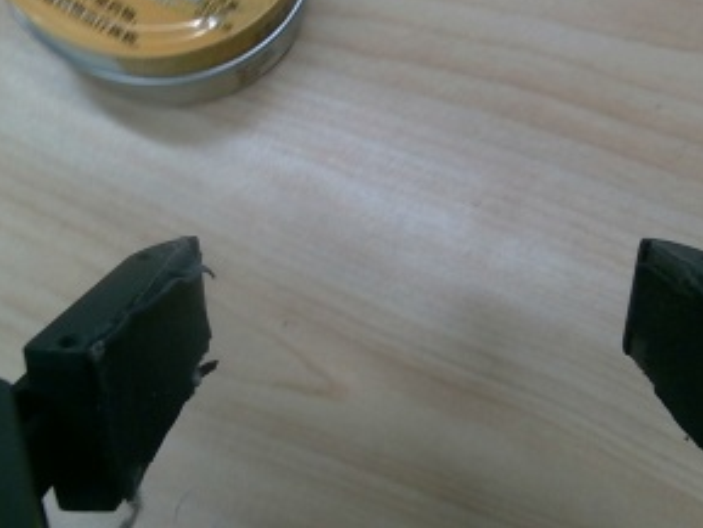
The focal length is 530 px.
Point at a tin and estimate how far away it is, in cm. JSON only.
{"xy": [159, 6], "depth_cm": 10.7}
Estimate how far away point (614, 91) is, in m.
0.144
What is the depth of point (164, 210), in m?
0.125
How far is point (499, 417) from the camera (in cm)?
12.5
